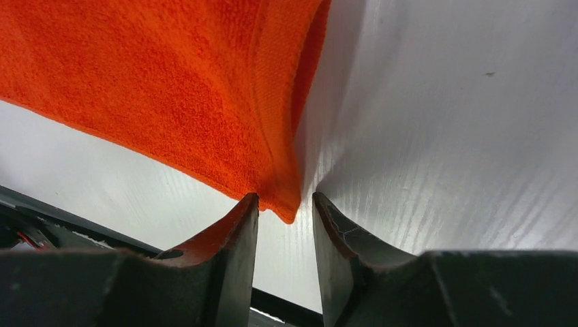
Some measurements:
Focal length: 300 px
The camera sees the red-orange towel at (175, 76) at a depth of five inches.
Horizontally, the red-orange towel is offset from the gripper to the left.
